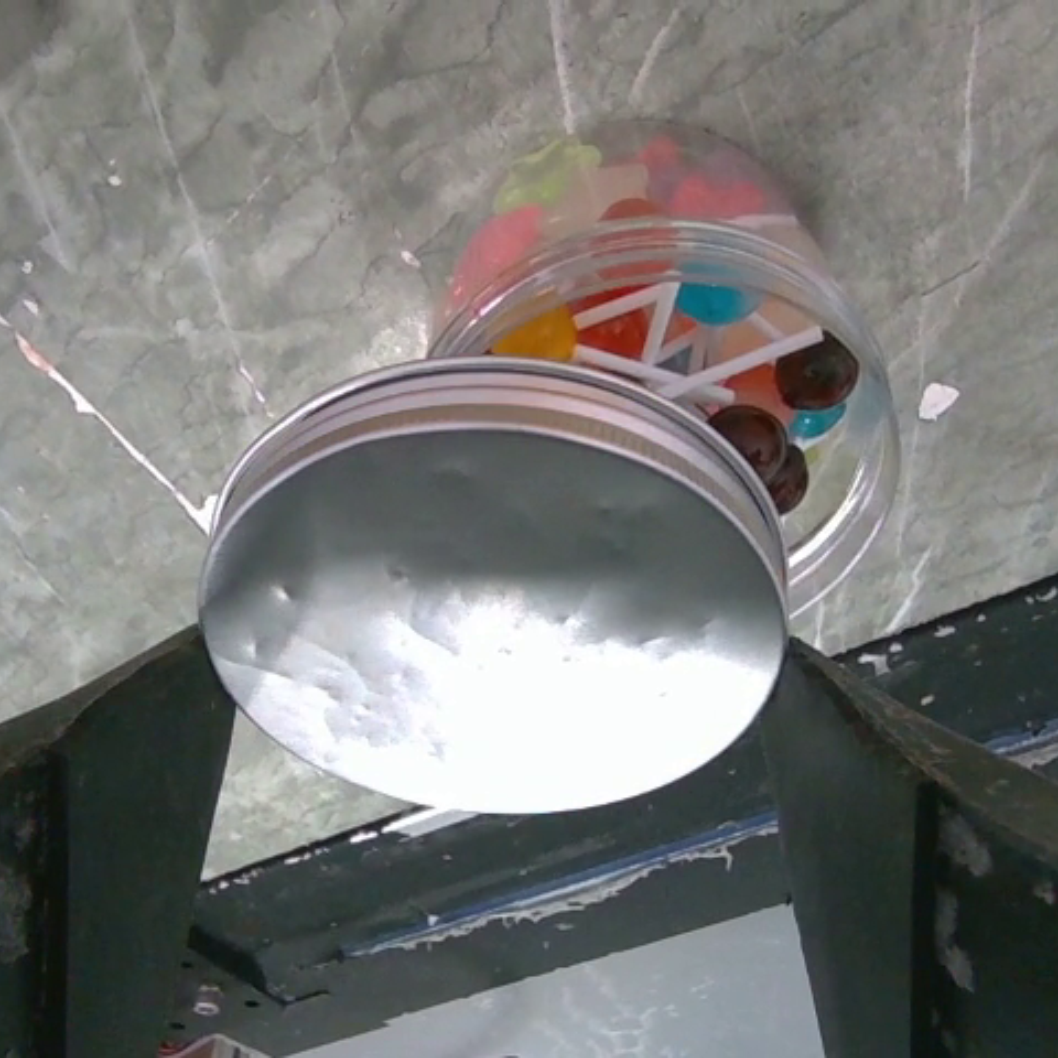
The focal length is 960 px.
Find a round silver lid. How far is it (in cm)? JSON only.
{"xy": [492, 611], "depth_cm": 12.8}
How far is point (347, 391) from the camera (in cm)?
11.9
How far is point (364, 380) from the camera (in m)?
0.119
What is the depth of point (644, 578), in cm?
12.3
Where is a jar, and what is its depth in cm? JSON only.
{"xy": [642, 265], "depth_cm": 14.4}
